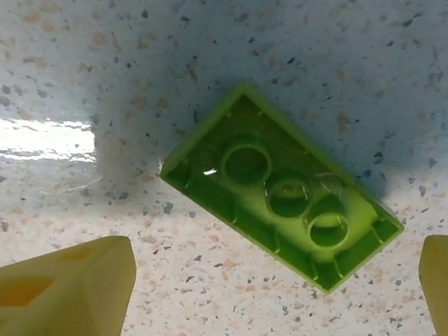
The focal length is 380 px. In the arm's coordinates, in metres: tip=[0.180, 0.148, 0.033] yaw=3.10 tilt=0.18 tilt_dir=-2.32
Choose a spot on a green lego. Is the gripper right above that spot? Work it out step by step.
Green lego: at (283, 193)
Going straight down, the gripper lands at: (271, 224)
Gap right in the image ≈ 0.004 m
Gap up in the image ≈ 0.008 m
Image right, in the arm's axes = (cos(yaw), sin(yaw)) = (cos(3.10), sin(3.10)) = (-0.999, 0.042)
Image up, in the arm's axes = (-sin(yaw), cos(yaw)) = (-0.042, -0.999)
Move = gap right * image right + gap up * image up = 0.004 * (-0.999, 0.042) + 0.008 * (-0.042, -0.999) = (-0.004, -0.008) m
New position = tip + move = (0.180, 0.148) + (-0.004, -0.008) = (0.176, 0.140) m
Distance to move = sqrt((-0.004)^2 + (-0.008)^2) = 0.009 m
Lined up (within 0.02 m)? 0.009 < 0.02, so yes
